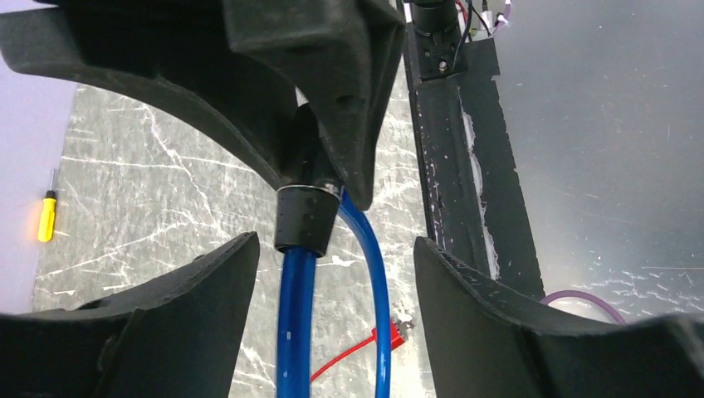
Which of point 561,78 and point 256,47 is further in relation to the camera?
point 561,78

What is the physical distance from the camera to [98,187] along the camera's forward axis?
670 millimetres

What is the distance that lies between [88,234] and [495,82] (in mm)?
732

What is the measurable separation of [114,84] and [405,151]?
0.46m

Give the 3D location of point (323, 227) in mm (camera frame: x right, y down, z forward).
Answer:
(-10, 9, 129)

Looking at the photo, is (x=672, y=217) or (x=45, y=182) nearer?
(x=672, y=217)

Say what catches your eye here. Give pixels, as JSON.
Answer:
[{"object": "blue cable", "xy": [295, 324]}]

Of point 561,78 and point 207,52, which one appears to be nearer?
point 207,52

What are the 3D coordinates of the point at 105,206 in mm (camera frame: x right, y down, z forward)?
(-452, 9, 652)

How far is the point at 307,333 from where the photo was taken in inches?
4.91

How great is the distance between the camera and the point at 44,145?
69.7 cm

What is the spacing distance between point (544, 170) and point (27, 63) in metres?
0.50

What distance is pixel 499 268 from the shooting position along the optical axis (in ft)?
1.44

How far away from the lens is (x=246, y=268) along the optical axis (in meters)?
0.13

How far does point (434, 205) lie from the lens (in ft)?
1.60

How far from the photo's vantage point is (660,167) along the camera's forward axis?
0.42 metres

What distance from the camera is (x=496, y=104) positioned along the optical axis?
0.50 meters
